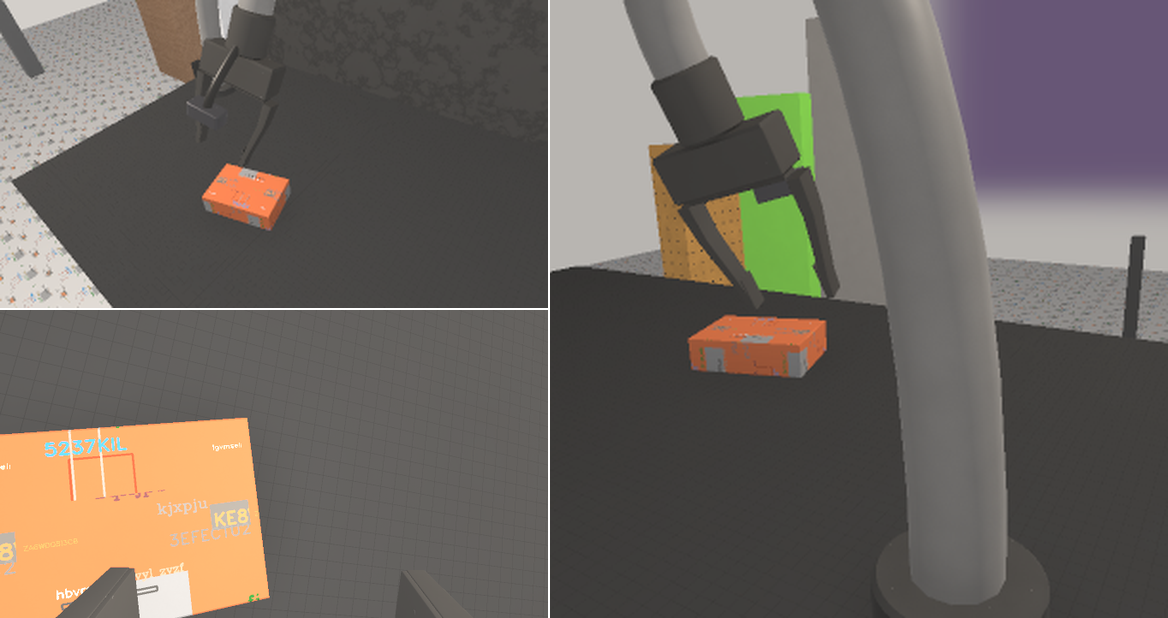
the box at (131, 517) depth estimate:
0.126 meters
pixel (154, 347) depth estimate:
0.169 meters
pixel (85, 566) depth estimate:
0.120 meters
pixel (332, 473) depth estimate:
0.188 meters
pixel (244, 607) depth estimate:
0.168 meters
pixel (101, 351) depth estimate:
0.162 meters
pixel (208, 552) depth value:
0.132 meters
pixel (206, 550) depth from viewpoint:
0.132 meters
